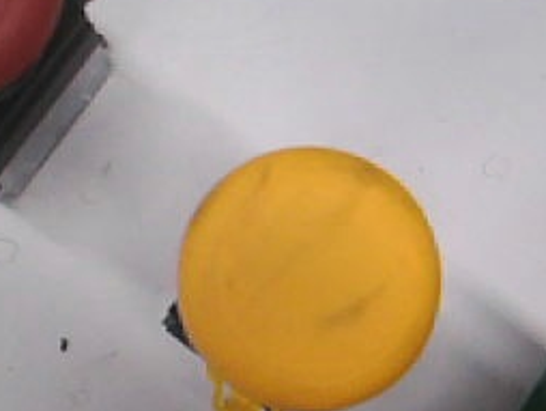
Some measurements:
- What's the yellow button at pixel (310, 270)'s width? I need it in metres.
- Just about 0.038 metres.
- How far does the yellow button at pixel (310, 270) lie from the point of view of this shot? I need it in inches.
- Roughly 5.9 inches from the viewpoint.
